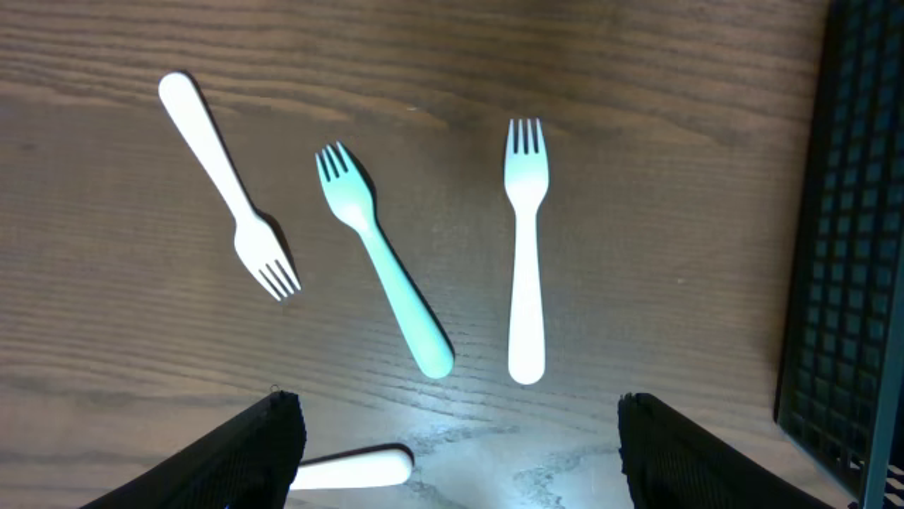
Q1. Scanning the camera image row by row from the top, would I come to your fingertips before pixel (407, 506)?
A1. yes

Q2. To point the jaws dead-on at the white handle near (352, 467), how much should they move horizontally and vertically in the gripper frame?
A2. 6.5 cm to the left, 17.6 cm down

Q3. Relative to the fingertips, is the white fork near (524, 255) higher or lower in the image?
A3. higher

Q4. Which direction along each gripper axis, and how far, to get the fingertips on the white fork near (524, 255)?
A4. 4.2 cm to the right, 5.1 cm down, 18.1 cm forward

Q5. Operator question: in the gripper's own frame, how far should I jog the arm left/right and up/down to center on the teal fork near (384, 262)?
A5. 4.4 cm to the left, 5.7 cm down

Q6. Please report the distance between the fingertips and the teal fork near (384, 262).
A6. ~19.7 cm

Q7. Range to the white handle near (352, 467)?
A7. ~28.9 cm

